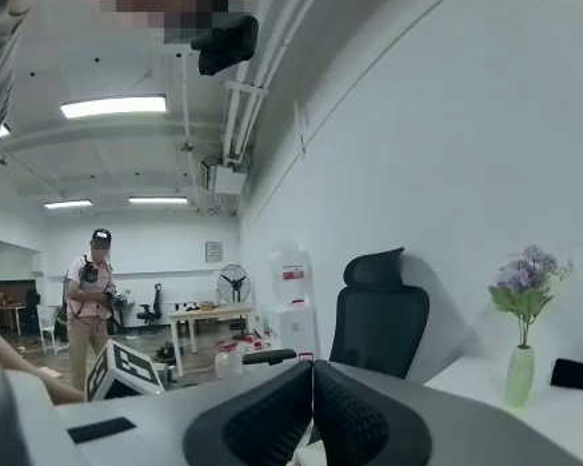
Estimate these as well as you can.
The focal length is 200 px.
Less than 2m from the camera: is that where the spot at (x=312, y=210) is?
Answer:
yes
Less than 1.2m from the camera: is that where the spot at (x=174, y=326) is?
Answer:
no
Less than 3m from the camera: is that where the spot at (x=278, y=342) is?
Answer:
yes
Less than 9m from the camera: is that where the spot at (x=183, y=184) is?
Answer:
yes
